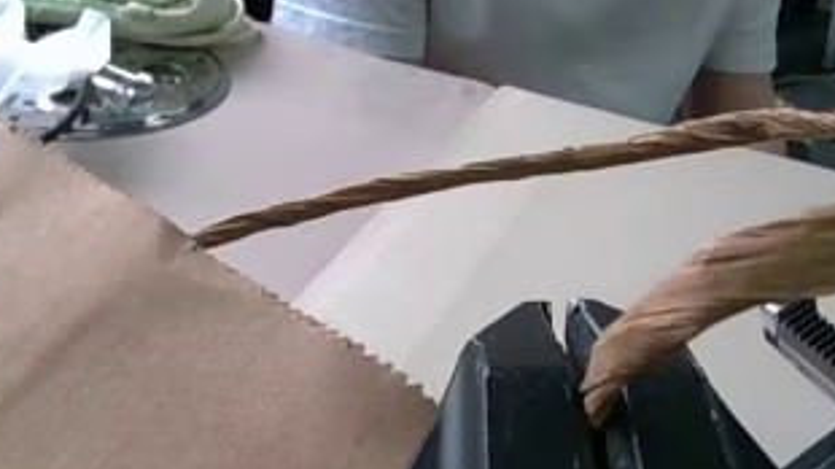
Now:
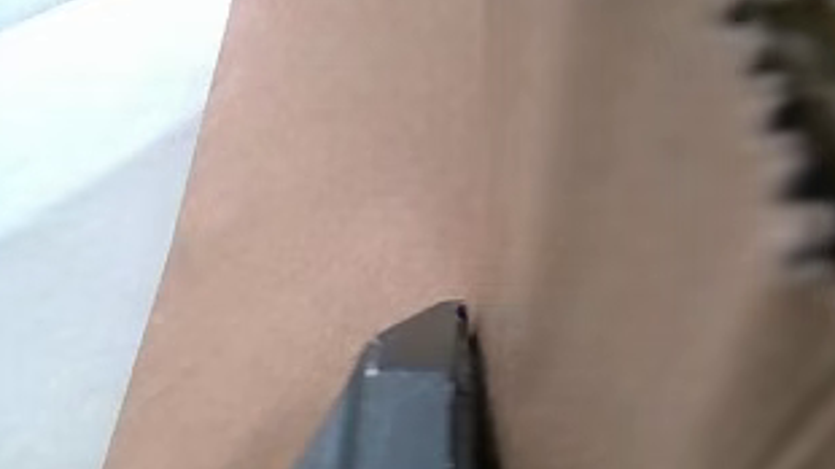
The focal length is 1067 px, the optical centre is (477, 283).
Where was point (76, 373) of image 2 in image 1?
out of view
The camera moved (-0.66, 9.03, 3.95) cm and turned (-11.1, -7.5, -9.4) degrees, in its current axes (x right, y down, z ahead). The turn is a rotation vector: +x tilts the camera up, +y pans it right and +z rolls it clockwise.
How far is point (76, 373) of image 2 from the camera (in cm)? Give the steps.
Match in image 1: out of view, so can't triangulate
Depth ~ 17.5 cm
